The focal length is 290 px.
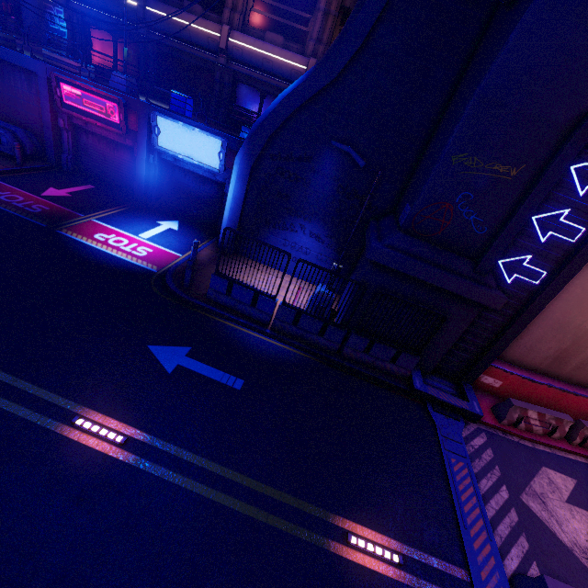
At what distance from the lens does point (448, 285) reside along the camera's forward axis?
9109 mm

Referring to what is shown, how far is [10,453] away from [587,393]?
17.7 metres

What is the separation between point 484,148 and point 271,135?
735 centimetres

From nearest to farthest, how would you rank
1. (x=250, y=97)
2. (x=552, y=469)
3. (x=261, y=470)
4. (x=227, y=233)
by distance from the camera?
(x=261, y=470)
(x=552, y=469)
(x=227, y=233)
(x=250, y=97)

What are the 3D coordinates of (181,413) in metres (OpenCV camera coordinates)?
(-2.72, 2.90, 7.11)

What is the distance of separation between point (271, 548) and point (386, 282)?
756cm

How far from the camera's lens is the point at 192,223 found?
52.6 ft

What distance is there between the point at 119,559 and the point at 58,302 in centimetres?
700

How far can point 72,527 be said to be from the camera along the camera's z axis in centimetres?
491

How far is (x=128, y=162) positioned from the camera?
16.1 meters

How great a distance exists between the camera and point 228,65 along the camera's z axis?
55.6ft

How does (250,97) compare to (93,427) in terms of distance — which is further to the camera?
(250,97)

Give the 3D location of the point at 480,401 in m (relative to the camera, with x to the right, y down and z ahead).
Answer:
(6.92, 4.02, 10.94)

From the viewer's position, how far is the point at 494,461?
29.5 ft

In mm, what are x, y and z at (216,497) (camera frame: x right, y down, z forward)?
(-1563, 4096, 5918)

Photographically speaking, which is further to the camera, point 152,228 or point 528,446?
point 152,228

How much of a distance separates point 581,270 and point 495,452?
638cm

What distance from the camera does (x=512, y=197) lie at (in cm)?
830

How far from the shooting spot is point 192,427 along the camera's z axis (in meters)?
6.92

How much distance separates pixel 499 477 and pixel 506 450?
135 cm

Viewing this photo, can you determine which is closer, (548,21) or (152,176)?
(548,21)

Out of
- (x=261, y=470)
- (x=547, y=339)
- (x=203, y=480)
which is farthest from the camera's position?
(x=547, y=339)

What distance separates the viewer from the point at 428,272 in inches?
357
